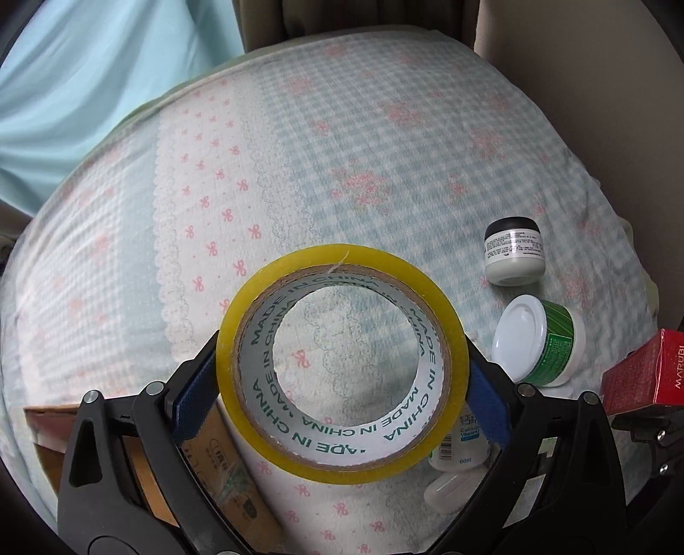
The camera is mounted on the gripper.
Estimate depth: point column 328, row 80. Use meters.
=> 0.290 m
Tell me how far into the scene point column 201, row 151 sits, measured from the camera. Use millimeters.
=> 264 mm
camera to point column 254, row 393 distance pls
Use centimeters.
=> 9.5 cm
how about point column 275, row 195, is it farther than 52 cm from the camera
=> no
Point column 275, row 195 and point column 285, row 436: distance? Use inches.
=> 7.8 in
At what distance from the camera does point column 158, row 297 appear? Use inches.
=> 8.4 in
